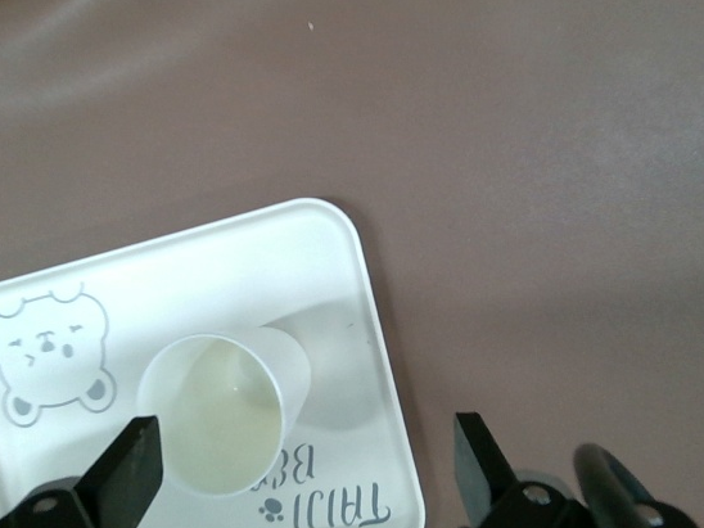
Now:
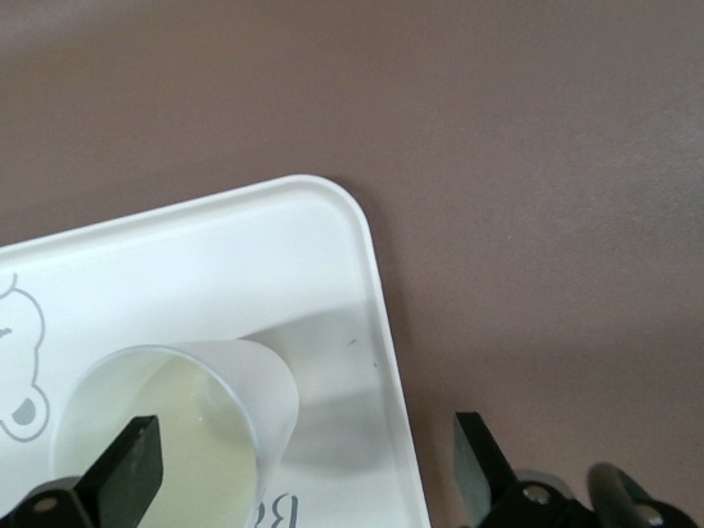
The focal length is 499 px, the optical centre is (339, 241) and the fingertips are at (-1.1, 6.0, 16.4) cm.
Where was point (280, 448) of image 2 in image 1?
[297, 409]
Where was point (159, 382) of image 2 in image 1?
[204, 361]
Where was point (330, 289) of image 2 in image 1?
[331, 285]
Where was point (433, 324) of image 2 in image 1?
[413, 309]
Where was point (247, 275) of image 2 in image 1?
[265, 277]
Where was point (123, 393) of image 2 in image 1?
[177, 372]
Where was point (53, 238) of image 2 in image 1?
[110, 253]
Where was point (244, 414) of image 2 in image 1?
[273, 383]
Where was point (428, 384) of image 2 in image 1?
[410, 355]
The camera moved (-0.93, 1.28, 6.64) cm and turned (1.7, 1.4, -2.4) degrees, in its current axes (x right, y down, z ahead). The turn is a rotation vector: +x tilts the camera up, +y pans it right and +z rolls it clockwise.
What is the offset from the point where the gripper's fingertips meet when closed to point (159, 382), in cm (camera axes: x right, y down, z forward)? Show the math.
Same point in image 1: (204, 361)
Lens distortion: small
Without the rotation = (204, 361) rotated by (-1.7, -1.4, 2.4) degrees = (184, 372)
Parallax in x = 184 - 159 = 25 px
Pixels from centre = 184 - 339 = -155 px
Depth = (focal length × move right - pixels from centre × move ahead) / parallax = (499 × (-0.93) - (-155) × 6.64) / 25 = (-464.07 - (-1029.2)) / 25 = 565.13 / 25 = 22.6 cm
Right of the camera = (x - centre x) × depth / focal length = (159 - 339) × 22.6 / 499 = -8.2 cm
Down from the camera = (y - centre y) × depth / focal length = (382 - 241) × 22.6 / 499 = 6.4 cm
From the fingertips = (right, down, depth) - fingertips = (-8.2, 6.4, 22.6) - (-1.1, 6.0, 16.4) = (-7.1, 0.4, 6.2) cm
Is that point where the fingertips would close? no
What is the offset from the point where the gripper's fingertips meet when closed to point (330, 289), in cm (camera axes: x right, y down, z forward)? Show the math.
Same point in image 1: (331, 285)
Lens distortion: small
Without the rotation = (331, 285) rotated by (-1.7, -1.4, 2.4) degrees = (317, 299)
Parallax in x = 317 - 330 = -13 px
Pixels from centre = 317 - 339 = -22 px
Depth = (focal length × move right - pixels from centre × move ahead) / parallax = (499 × (-0.93) - (-22) × 6.64) / (-13) = (-464.07 - (-146.08)) / (-13) = -317.99 / (-13) = 24.5 cm
Right of the camera = (x - centre x) × depth / focal length = (330 - 339) × 24.5 / 499 = -0.4 cm
Down from the camera = (y - centre y) × depth / focal length = (289 - 241) × 24.5 / 499 = 2.4 cm
From the fingertips = (right, down, depth) - fingertips = (-0.4, 2.4, 24.5) - (-1.1, 6.0, 16.4) = (0.7, -3.6, 8.1) cm
Is that point where the fingertips would close? no
